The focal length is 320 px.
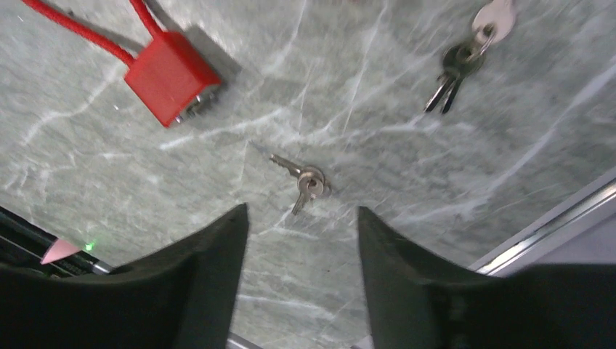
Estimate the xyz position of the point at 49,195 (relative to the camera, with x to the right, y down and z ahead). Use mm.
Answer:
(-192, 16, 227)

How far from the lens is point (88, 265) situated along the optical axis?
0.263 meters

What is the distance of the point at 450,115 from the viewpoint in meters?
0.145

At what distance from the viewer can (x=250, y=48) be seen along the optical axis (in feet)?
0.481

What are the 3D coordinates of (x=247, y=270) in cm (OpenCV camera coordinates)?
(-4.8, 7.0, 22.6)

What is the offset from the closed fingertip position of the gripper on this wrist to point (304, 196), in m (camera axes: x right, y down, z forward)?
(0.000, -0.005, 0.033)

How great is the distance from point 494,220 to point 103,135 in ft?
0.756

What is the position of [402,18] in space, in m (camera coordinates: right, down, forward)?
(0.036, -0.063, 0.129)

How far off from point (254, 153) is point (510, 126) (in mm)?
127

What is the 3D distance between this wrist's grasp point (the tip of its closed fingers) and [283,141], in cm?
4.2

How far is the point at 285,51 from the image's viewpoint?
0.473 feet

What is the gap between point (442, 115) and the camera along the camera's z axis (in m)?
0.146

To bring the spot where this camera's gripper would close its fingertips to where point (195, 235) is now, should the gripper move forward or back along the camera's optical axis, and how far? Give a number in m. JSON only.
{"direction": "back", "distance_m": 0.044}

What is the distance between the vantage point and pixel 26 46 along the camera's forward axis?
16.9cm

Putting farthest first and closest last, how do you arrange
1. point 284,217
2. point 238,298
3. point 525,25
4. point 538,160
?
point 238,298 > point 284,217 > point 538,160 > point 525,25

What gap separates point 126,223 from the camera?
226mm

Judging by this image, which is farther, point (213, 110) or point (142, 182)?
point (142, 182)

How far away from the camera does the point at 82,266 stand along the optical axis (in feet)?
0.868

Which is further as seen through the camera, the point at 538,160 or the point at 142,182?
the point at 142,182

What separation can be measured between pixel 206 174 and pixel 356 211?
92 mm

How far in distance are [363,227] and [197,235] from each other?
62 millimetres

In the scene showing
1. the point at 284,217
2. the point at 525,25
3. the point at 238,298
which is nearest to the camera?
the point at 525,25

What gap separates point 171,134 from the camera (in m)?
0.179

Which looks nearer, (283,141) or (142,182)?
(283,141)

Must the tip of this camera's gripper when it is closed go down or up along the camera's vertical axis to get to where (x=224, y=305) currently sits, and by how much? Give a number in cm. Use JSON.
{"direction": "down", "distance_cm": 2.8}

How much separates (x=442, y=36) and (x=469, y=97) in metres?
0.029

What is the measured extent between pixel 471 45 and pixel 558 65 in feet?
0.119
